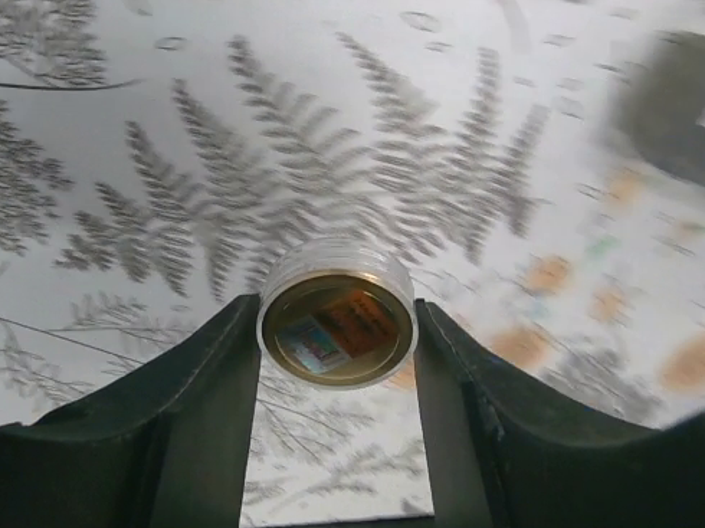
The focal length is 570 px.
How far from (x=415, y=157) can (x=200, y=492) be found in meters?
0.12

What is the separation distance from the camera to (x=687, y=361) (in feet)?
0.89

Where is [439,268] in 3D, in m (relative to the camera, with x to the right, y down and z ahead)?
(0.031, 0.001, 0.205)

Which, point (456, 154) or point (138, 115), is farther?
point (456, 154)

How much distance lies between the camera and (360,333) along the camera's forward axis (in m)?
0.14

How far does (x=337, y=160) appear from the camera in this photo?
172 mm

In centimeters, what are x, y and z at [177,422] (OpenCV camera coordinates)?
(-2.3, 2.1, 7.5)

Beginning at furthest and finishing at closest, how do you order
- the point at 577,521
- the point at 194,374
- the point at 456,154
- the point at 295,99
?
the point at 456,154, the point at 295,99, the point at 194,374, the point at 577,521

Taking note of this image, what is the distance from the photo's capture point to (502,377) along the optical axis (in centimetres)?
9.2

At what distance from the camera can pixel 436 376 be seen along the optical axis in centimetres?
11.0

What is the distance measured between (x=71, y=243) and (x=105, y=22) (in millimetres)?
67

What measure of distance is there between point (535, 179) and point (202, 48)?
11.5 centimetres

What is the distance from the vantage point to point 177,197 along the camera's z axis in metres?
0.17

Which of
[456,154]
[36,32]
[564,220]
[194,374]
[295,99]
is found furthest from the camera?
[564,220]

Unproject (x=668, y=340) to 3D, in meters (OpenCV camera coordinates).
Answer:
(0.144, 0.035, 0.258)

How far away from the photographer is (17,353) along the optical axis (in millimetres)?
188

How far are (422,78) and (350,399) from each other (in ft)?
0.44

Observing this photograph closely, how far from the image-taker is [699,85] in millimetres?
158

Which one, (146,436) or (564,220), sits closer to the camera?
(146,436)

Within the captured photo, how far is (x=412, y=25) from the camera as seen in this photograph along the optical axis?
0.15 m

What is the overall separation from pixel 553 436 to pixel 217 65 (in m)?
0.13

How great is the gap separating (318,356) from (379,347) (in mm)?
15
